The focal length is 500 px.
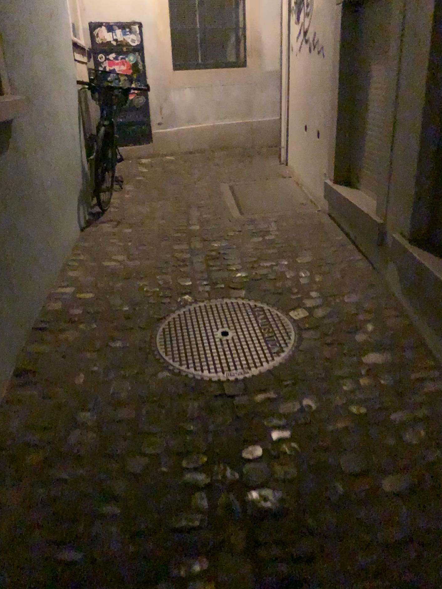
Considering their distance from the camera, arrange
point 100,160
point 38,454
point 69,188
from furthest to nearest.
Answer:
point 100,160 → point 69,188 → point 38,454

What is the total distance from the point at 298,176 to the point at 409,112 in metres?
2.46

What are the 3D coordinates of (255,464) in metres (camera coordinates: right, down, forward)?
(0.12, 0.57, 1.69)

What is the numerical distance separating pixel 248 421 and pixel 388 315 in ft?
3.23

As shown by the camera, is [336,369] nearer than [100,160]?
Yes

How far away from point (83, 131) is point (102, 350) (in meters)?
2.32

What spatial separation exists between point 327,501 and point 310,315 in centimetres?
116

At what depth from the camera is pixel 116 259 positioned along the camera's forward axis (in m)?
3.24

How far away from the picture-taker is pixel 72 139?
3.47 m

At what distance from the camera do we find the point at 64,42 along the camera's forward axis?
3.32m

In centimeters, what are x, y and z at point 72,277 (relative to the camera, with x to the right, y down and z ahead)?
(-88, -10, 296)

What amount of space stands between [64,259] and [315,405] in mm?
1907

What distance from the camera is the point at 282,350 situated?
7.55ft

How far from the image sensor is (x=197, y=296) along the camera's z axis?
2.80 m

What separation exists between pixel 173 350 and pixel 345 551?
1194mm

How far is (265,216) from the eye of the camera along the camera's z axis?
3.89 meters

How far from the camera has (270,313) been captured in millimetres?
2607

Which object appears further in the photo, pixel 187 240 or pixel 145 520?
pixel 187 240

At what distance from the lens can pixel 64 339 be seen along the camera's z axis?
2.40 meters

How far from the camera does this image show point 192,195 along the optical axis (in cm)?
447

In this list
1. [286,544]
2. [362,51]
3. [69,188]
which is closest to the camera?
[286,544]

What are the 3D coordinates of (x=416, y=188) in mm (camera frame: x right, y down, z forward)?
(885, -481, 2262)
